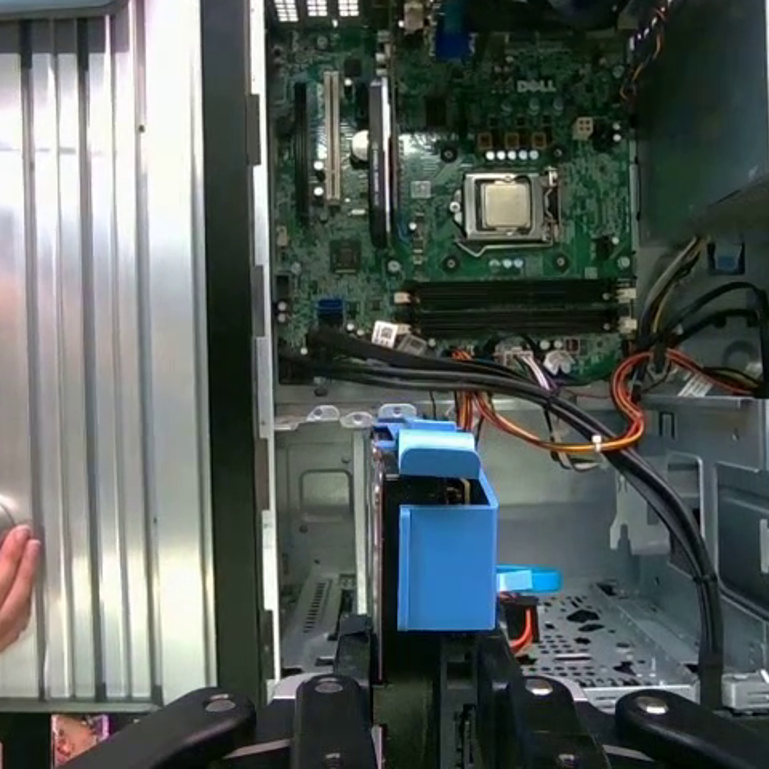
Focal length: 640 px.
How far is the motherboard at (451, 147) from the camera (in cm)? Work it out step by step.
Physical size ≈ 20.6 cm
Edge pixels: (449, 36), (455, 347)
Apparent size = √((455 − 449)² + (347 − 36)²) = 311 px
Distance = focal length × physical size ÷ apparent size = 640 × 20.6 ÷ 311 = 42.4 cm
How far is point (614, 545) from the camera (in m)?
0.388
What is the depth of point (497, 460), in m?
0.446
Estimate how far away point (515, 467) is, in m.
0.446
